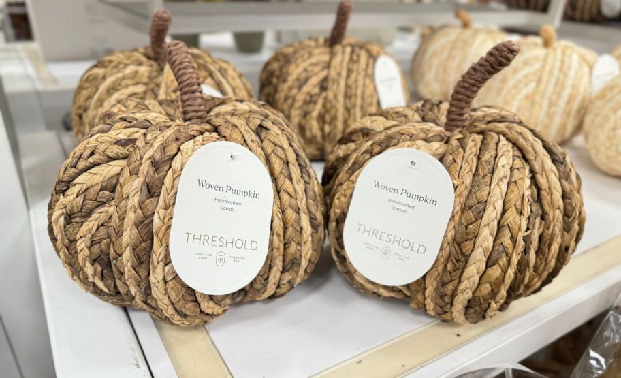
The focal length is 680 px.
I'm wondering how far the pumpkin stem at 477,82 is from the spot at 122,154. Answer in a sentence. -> In the real scene, the spot at 122,154 and the pumpkin stem at 477,82 are separated by 10.4 in, point to point.
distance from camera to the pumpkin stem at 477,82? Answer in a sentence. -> From where the picture was taken, the pumpkin stem at 477,82 is about 19.9 in away.
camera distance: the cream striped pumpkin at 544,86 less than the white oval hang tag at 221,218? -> no
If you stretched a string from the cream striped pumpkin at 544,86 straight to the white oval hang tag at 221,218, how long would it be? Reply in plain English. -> Straight-line distance, the cream striped pumpkin at 544,86 to the white oval hang tag at 221,218: 19.6 in.
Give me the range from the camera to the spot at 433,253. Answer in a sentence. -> Measured from the camera, the spot at 433,253 is 19.3 in away.
